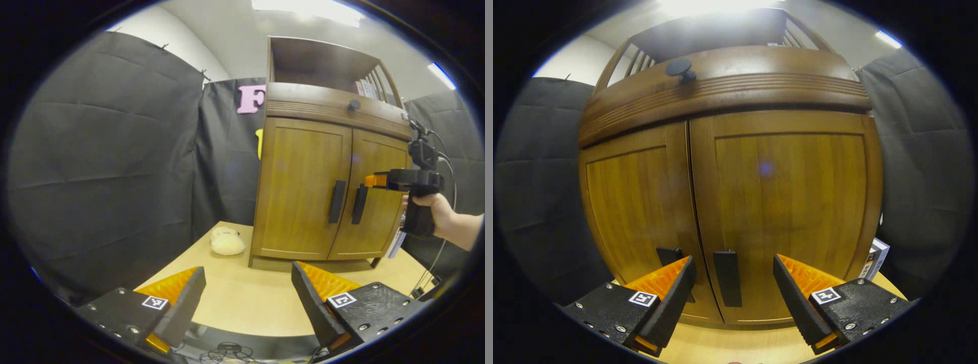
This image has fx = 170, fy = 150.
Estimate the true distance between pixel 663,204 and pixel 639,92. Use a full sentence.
A straight line from pixel 663,204 to pixel 639,92 would be 21.3 cm long.

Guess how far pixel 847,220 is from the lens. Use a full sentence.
Pixel 847,220 has a depth from the camera of 18.0 cm.

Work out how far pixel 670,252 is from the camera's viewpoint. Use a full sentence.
From the look of it, pixel 670,252 is 20.4 cm from the camera.

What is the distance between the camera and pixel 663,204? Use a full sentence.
From the lens, pixel 663,204 is about 20.5 cm away.

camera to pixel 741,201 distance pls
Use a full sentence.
Pixel 741,201 lies at roughly 19.0 cm from the camera.

